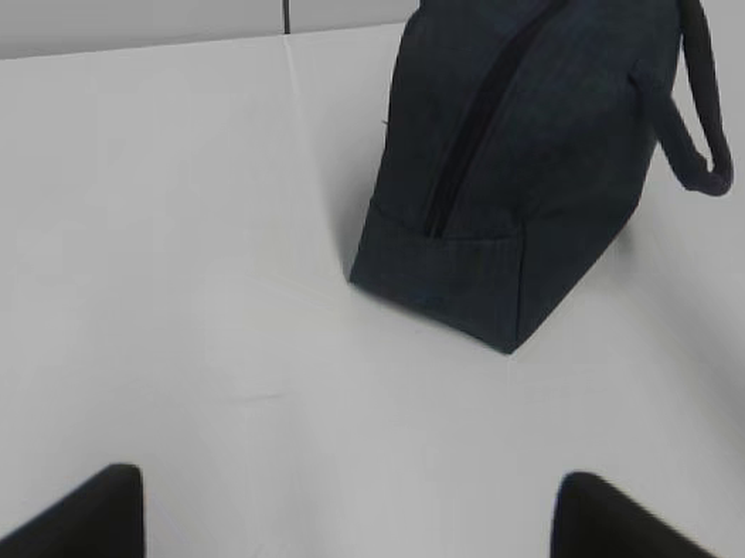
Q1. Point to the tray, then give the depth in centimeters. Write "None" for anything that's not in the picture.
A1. None

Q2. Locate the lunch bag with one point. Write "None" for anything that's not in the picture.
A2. (520, 157)

